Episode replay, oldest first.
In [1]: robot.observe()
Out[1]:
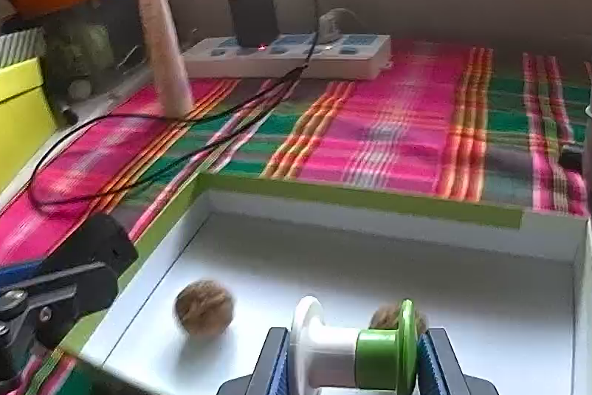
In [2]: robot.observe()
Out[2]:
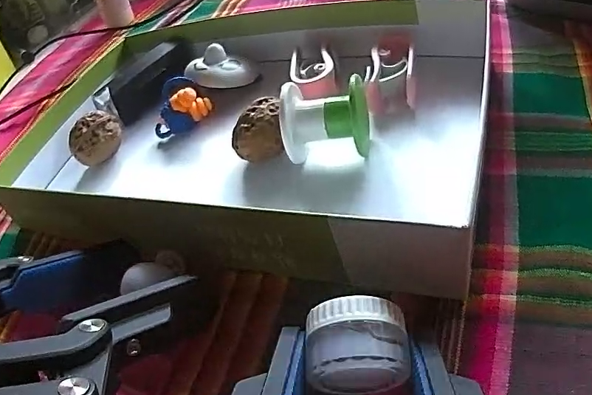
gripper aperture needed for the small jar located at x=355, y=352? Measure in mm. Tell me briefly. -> The small jar located at x=355, y=352 is approximately 26 mm in width.
